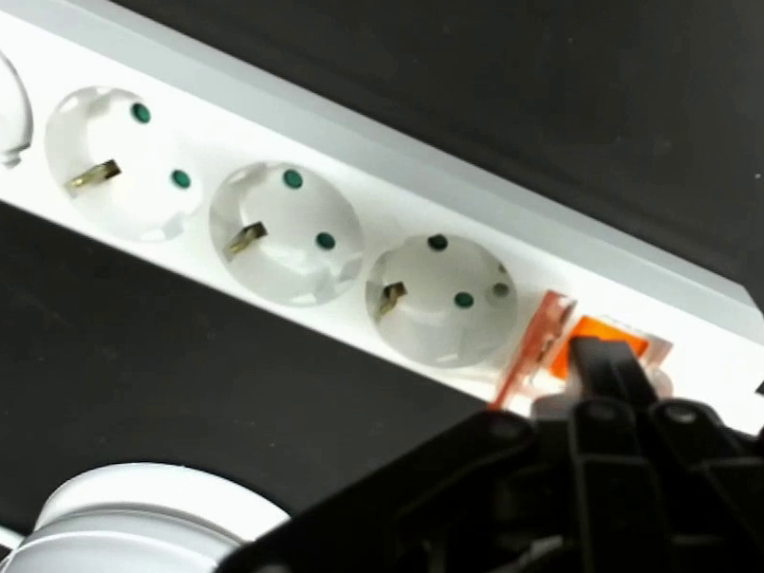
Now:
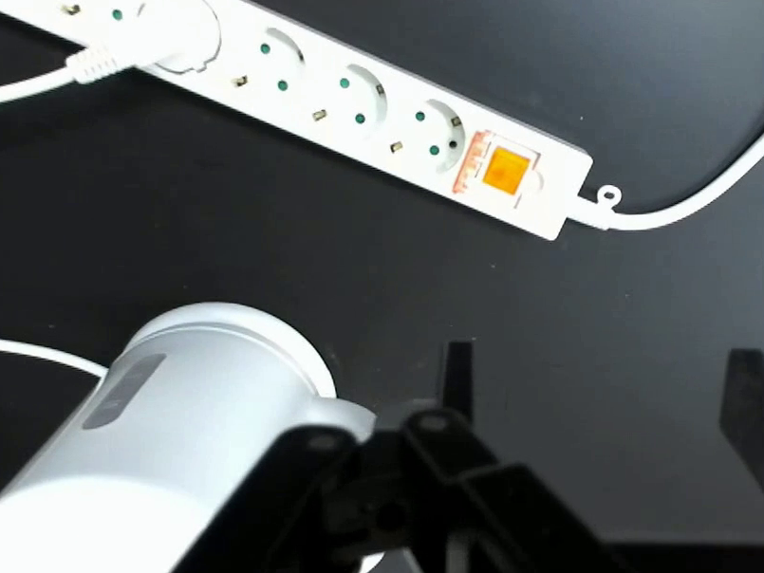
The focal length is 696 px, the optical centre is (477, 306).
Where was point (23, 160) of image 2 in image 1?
out of view
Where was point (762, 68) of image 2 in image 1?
out of view
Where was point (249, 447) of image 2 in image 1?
out of view
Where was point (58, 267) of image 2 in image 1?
out of view
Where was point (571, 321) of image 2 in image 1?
hidden
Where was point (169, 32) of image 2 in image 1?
out of view
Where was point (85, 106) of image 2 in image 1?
out of view
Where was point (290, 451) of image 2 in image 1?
on the gripper
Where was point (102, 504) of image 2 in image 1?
out of view
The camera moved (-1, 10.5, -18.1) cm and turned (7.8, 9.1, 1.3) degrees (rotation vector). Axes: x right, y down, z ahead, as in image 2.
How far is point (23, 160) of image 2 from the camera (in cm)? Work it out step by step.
Same point in image 1: out of view, so can't triangulate
Depth ≈ 38.6 cm
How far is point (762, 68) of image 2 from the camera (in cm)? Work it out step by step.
Same point in image 1: out of view, so can't triangulate
Depth ≈ 38.8 cm
